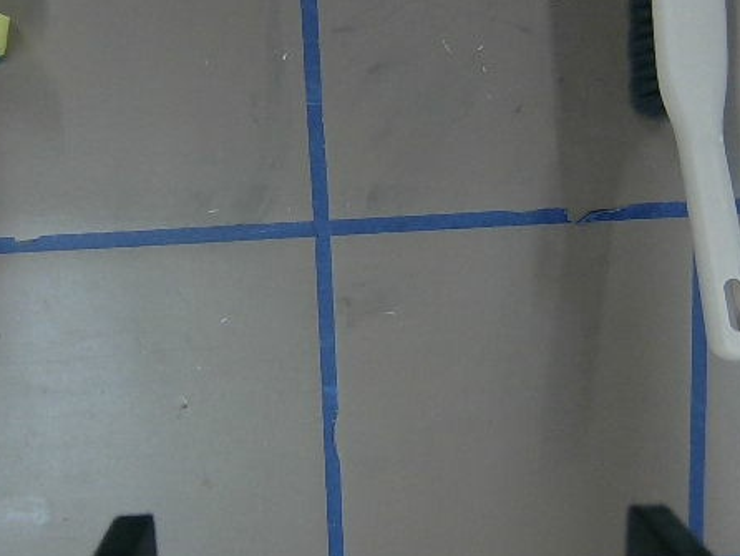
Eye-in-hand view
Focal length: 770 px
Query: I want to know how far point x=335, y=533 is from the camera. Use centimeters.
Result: Roughly 51.0 cm.
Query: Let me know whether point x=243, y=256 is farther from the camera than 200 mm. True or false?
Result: true
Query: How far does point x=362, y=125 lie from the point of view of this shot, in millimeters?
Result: About 467 mm from the camera.
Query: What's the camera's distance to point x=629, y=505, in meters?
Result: 0.522 m, roughly.
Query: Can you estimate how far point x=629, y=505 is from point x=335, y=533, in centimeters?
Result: Estimated: 19.4 cm.
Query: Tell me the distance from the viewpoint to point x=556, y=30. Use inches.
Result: Roughly 18.3 in from the viewpoint.
